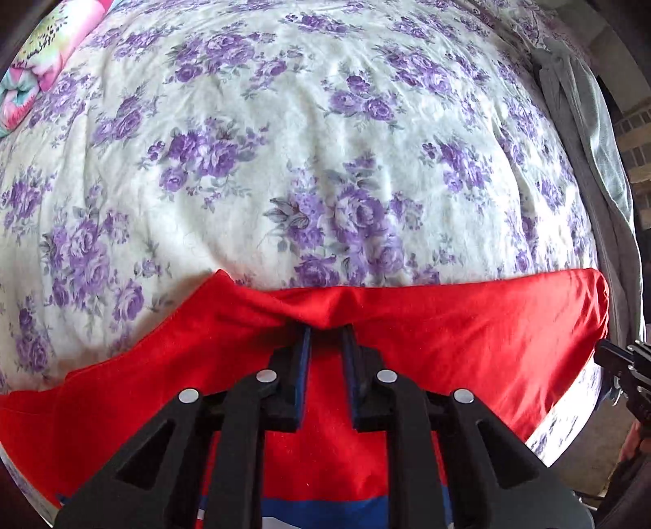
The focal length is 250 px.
true distance the spot at (298,336) to the bedspread at (285,122): 11.0 centimeters
the bedspread at (285,122) distance from lens: 11.9 centimeters
camera range to the spot at (351,237): 12.2 centimeters
camera-to-spot at (501,211) distance: 14.3 centimeters
the spot at (298,336) depth estimate: 10.1 centimeters
the spot at (499,334) observed depth: 12.8 centimeters
camera-to-spot at (526,174) distance: 16.3 centimeters
the spot at (480,151) camera distance: 14.6 centimeters
